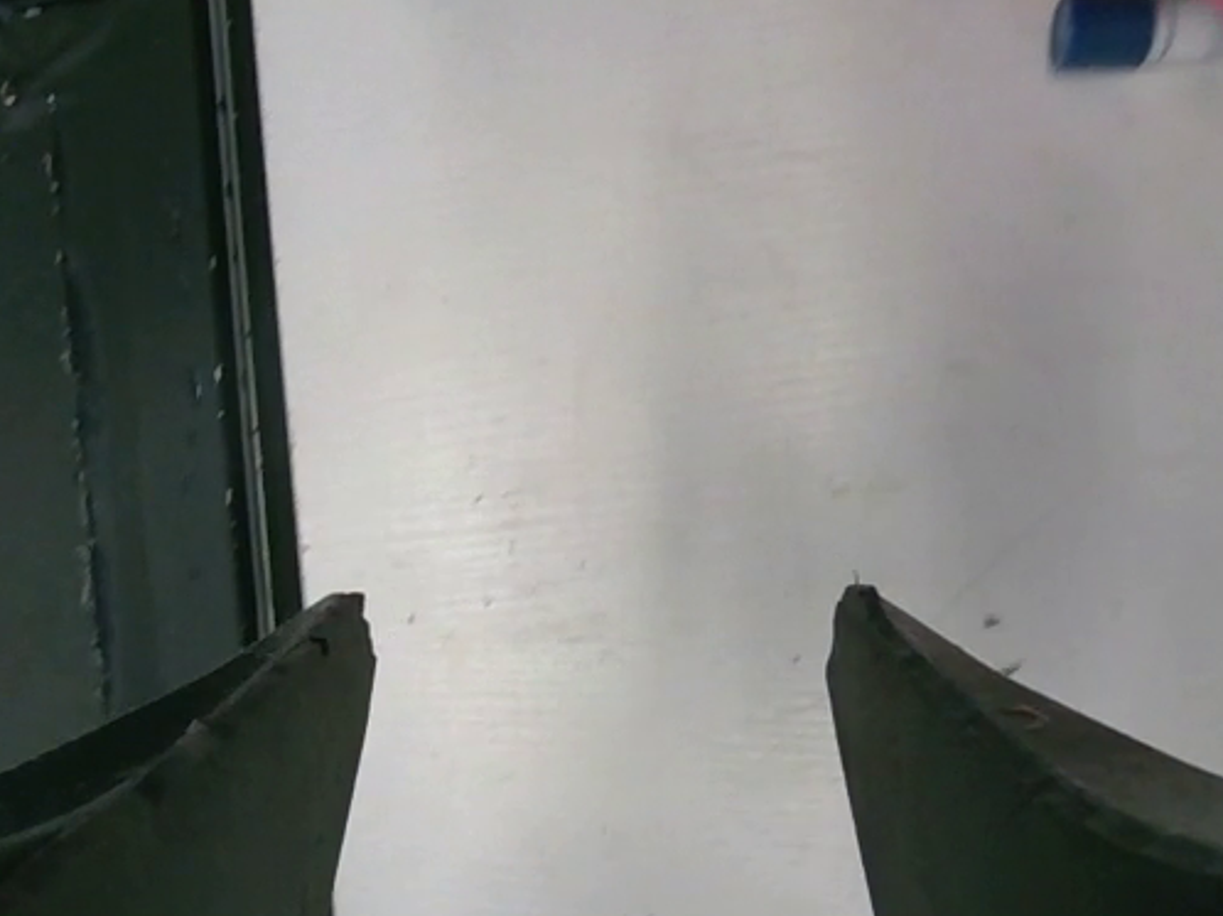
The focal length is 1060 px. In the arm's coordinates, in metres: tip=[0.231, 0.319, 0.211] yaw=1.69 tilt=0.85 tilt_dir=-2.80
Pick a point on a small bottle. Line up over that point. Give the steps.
Small bottle: at (1130, 28)
Where the gripper would land: (752, 511)
Error right in the image ~ 0.104 m
Error up in the image ~ 0.136 m
Image right, in the arm's axes = (cos(yaw), sin(yaw)) = (cos(1.69), sin(1.69)) = (-0.119, 0.993)
Image up, in the arm's axes = (-sin(yaw), cos(yaw)) = (-0.993, -0.119)
Move = error right * image right + error up * image up = 0.104 * (-0.119, 0.993) + 0.136 * (-0.993, -0.119) = (-0.147, 0.087) m
Target = tip + move = (0.231, 0.319) + (-0.147, 0.087) = (0.084, 0.406) m
Distance to move = sqrt((-0.147)**2 + 0.087**2) = 0.171 m
Lined up to begin with (within 0.02 m)? 0.171 >= 0.02, so no
